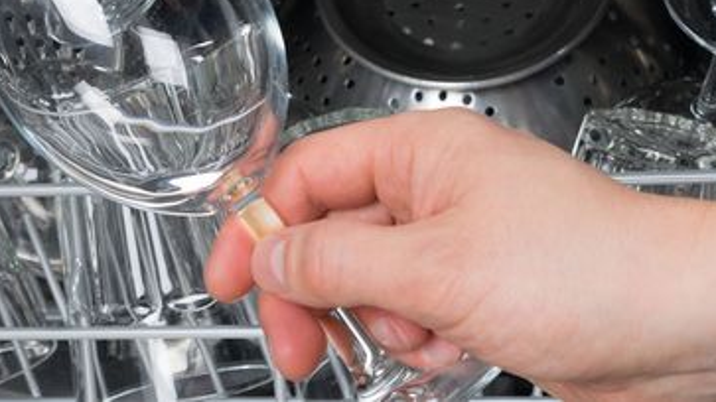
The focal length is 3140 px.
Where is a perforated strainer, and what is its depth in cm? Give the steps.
Position in the image: (478, 2)
Endpoints: (300, 2), (663, 10)
Span in the image = √((663 - 300)² + (10 - 2)²) = 363 px
Actual span ≈ 14.9 cm
Distance from the camera = focal length × actual span / span in the image = 3140 × 14.9 / 363 = 128.9 cm
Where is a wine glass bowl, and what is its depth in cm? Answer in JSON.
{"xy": [123, 32], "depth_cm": 101.4}
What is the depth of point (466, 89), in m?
1.239
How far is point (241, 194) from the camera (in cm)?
105.8
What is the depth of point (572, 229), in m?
0.996
